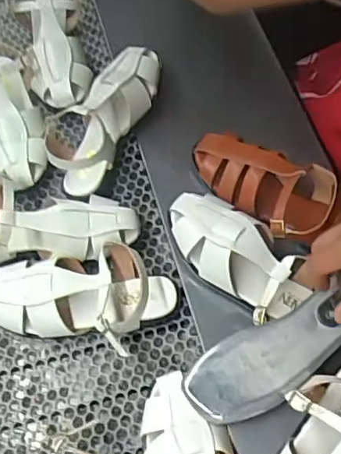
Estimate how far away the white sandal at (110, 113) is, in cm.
77.3
